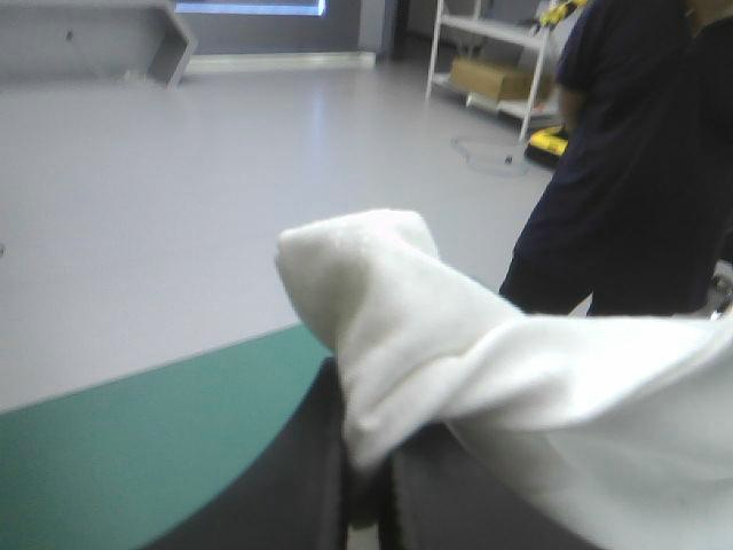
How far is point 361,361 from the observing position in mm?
99

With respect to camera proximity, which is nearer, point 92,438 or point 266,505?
point 266,505

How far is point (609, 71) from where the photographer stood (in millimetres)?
917

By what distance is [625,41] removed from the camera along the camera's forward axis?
0.88 m

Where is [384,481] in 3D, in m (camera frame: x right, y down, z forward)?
(0.004, 0.037, 0.089)

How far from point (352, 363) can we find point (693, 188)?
0.97 m

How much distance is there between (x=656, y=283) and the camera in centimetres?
102.4

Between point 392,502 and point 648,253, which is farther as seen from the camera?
point 648,253

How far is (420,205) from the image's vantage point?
8.649 ft

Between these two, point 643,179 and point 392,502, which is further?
point 643,179

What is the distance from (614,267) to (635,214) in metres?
0.12

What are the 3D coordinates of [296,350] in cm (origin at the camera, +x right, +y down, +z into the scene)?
(-10.5, 16.6, 90.7)

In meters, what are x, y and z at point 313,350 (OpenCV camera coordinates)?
(-0.078, 0.167, 0.914)

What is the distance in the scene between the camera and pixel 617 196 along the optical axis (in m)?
0.97

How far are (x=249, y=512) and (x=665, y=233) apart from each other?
3.428 ft

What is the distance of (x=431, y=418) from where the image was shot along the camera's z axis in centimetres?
8.9

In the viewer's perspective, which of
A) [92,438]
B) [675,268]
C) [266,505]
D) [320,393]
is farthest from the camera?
[675,268]

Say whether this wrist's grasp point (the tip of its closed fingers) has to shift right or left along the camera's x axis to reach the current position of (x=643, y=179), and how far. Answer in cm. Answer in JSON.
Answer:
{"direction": "right", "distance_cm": 45.9}

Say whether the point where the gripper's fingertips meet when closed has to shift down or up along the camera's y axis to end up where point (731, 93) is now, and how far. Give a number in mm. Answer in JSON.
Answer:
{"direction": "up", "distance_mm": 250}

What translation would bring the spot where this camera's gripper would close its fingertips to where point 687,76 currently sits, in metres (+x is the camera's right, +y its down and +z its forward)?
(0.476, -0.282, 0.719)

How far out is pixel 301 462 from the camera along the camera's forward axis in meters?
0.08

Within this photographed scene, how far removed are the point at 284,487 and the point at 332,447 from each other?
0.039 feet

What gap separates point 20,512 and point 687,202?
3.311ft

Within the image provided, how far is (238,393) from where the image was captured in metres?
0.81

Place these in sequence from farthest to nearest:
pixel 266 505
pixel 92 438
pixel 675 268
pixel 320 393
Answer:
pixel 675 268 > pixel 92 438 > pixel 320 393 > pixel 266 505

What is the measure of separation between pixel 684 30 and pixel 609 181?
0.26 m

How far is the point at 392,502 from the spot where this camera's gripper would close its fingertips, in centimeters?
4.5
